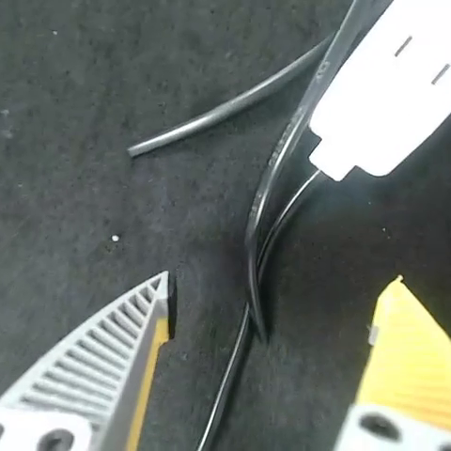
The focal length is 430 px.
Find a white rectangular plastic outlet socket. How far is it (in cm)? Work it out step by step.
Position in the image: (402, 85)
Edge pixels: (361, 43), (443, 118)
Apparent span = sqrt((443 - 361)**2 + (118 - 43)**2) = 111 px
Physical span ~ 3.0 cm
Distance from the camera = focal length * physical span / apparent span = 430 * 3.0 / 111 = 11.6 cm
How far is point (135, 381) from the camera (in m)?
0.09
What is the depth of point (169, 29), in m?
0.14
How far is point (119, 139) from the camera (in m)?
0.15
